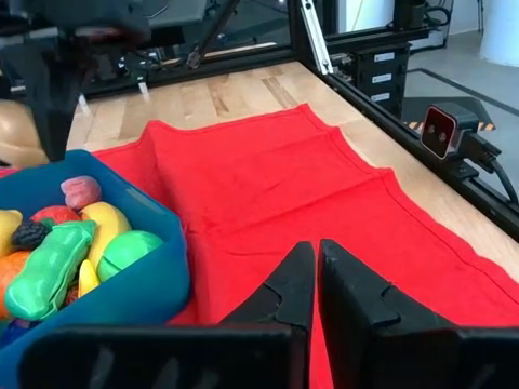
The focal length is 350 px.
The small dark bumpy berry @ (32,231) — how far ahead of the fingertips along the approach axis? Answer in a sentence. In the pointing direction, the distance still to close between the jaws and the small dark bumpy berry @ (32,231) is 5.3 inches.
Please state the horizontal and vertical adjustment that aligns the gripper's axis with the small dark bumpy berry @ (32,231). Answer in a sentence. The sideways and vertical offset from the gripper's axis to the small dark bumpy berry @ (32,231) is 7.7 inches left and 2.2 inches down.
